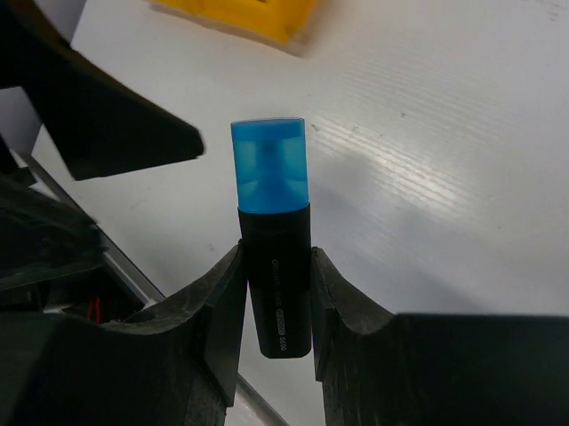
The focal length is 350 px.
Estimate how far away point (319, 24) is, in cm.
31.7
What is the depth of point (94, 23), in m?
0.49
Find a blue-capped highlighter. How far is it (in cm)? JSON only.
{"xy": [269, 146], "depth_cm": 11.9}
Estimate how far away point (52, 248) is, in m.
0.09
